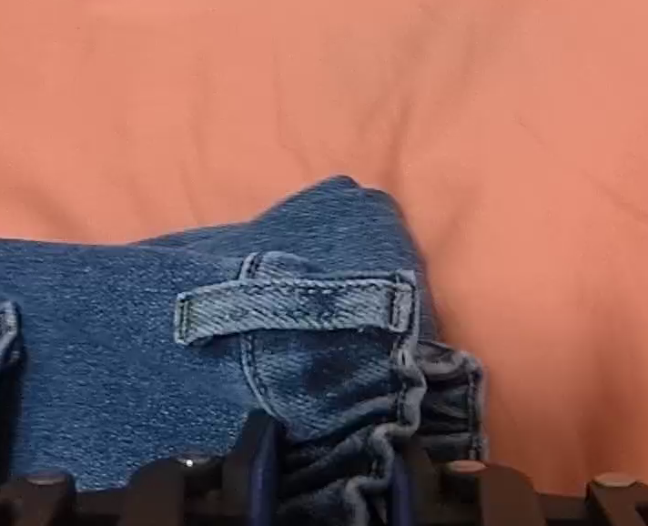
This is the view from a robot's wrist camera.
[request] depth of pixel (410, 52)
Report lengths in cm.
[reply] 24.0 cm
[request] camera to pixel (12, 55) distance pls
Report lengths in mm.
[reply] 341 mm
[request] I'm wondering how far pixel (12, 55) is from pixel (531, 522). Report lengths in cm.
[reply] 36.4 cm
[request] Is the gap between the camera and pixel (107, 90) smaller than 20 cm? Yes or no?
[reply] No
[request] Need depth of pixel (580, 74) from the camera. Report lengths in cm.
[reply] 21.1 cm
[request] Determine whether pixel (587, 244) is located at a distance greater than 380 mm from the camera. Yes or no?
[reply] No
